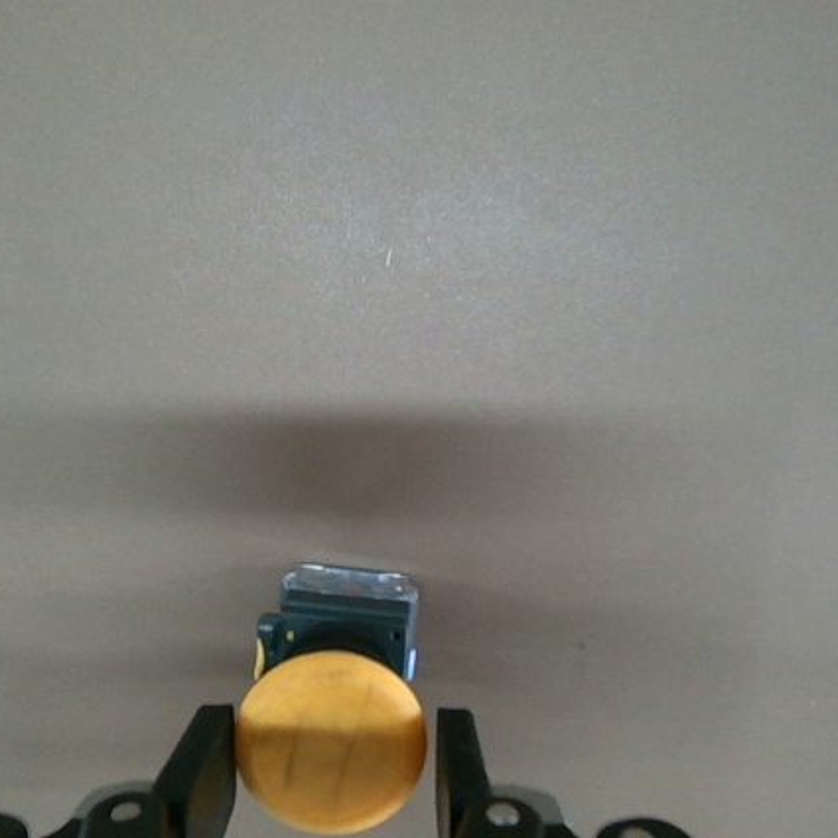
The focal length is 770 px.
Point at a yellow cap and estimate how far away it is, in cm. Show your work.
Pixel: (330, 728)
Endpoints: (235, 742), (424, 742)
Apparent size = 424 - 235 = 189 px
Actual size ~ 3.7 cm
Depth = focal length * actual size / apparent size = 770 * 3.7 / 189 = 15.1 cm
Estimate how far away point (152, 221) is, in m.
0.208
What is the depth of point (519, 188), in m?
0.205
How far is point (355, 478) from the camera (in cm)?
21.9
